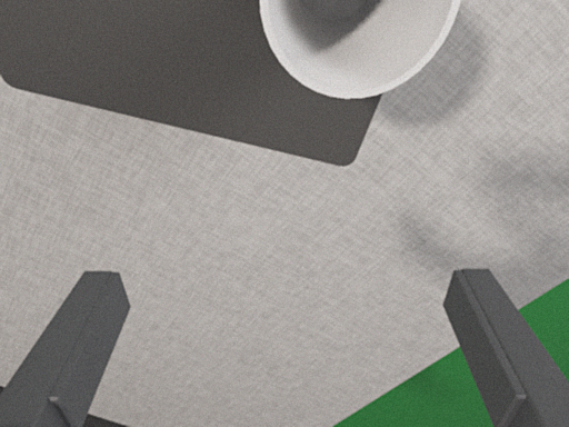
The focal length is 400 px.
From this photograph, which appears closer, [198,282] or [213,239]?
[213,239]

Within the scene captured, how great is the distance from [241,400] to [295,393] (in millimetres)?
68

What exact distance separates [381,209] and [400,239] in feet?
0.124

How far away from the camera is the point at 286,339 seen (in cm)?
42.8

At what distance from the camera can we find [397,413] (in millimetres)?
2221

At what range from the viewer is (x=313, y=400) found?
19.61 inches

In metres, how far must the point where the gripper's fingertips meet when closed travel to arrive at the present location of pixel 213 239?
0.269

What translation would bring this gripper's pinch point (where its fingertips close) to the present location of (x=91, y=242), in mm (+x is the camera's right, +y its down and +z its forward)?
(-168, 10, 264)

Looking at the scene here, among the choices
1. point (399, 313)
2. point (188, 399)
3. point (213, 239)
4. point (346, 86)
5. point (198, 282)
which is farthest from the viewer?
point (188, 399)

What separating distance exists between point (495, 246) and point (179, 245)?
0.276 metres

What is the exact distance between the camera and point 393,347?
1.429ft

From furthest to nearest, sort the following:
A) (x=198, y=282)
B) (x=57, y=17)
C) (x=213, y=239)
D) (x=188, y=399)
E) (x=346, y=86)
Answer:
(x=188, y=399) > (x=198, y=282) > (x=213, y=239) > (x=57, y=17) > (x=346, y=86)

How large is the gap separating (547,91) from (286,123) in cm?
17.8

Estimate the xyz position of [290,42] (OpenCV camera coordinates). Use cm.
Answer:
(0.3, -7.6, 17.9)

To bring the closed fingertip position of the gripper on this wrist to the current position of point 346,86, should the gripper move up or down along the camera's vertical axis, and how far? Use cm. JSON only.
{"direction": "up", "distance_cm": 7.2}

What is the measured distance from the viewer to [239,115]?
0.282m

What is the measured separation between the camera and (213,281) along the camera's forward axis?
37.8cm

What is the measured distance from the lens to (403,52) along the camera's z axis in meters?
0.177

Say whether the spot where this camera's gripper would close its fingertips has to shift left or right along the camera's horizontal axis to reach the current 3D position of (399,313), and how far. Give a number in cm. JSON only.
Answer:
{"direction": "right", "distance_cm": 11.5}

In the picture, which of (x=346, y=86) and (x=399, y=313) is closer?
(x=346, y=86)

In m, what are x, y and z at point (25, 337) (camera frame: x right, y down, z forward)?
(-0.275, 0.131, 0.426)

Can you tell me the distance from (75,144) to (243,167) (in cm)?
12.4

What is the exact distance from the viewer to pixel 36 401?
60mm

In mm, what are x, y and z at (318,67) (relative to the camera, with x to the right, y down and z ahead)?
(16, -67, 184)

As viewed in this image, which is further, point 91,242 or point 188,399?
point 188,399

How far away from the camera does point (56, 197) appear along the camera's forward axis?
1.058 feet

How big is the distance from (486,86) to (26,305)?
0.447 m
